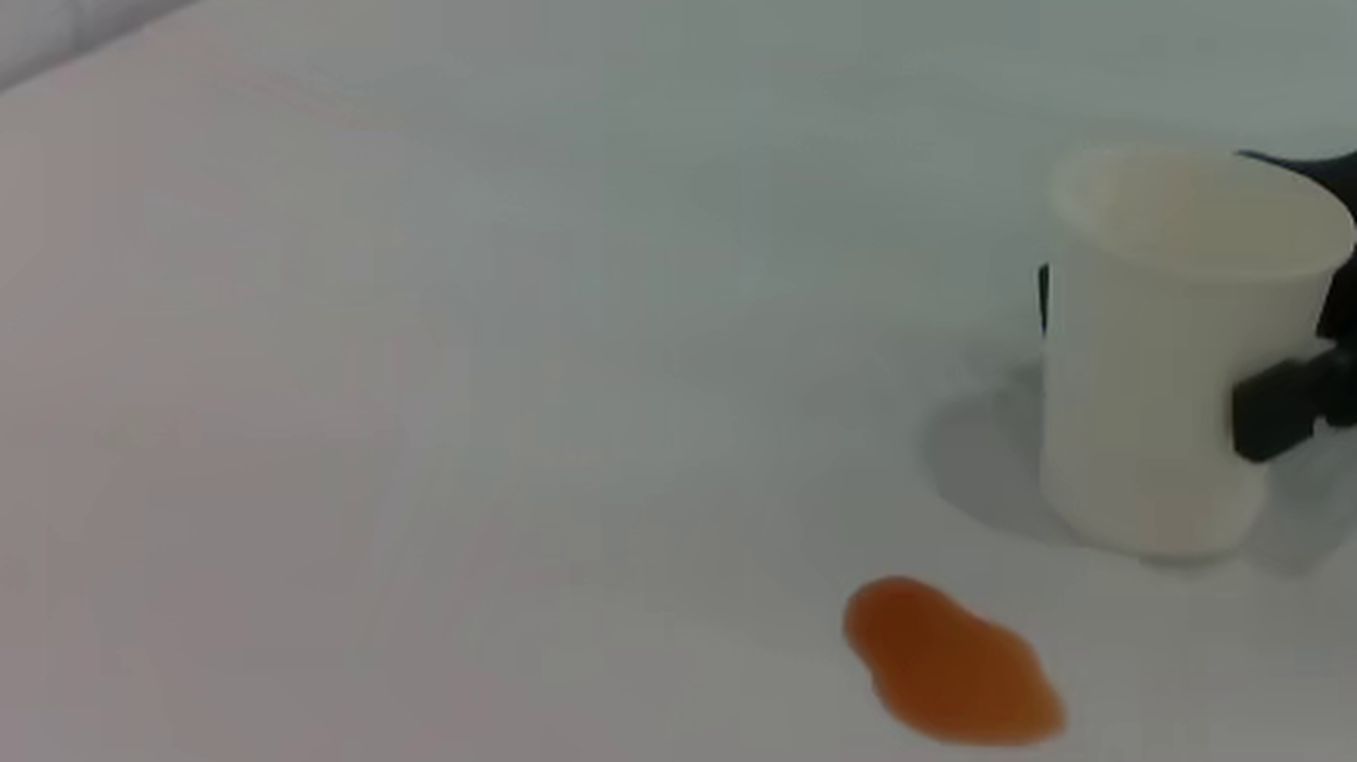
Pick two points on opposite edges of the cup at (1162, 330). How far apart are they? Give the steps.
Actual span ≈ 10.0 cm
Edges: (1093, 538), (1222, 151)
Span in pixels = √((1222 - 1093)² + (538 - 151)²) = 408 px
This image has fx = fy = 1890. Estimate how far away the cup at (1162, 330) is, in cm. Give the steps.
Distance from the camera = focal length × actual span / span in pixels = 1890 × 10.0 / 408 = 46.3 cm
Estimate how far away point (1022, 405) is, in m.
0.50
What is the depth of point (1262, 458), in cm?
43.2
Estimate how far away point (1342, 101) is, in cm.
74.7
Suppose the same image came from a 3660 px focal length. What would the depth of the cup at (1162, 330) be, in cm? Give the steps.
Distance from the camera = focal length × actual span / span in pixels = 3660 × 10.0 / 408 = 89.7 cm
